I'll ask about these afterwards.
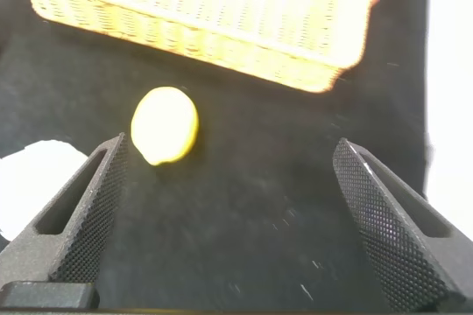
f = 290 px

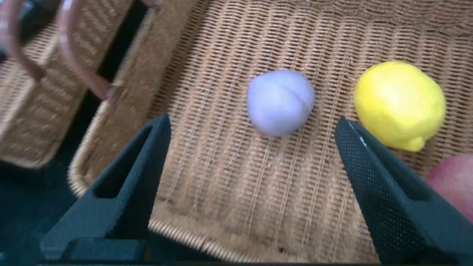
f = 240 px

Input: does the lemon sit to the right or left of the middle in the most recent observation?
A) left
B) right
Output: B)
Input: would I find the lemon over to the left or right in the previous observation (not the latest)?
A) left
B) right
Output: A)
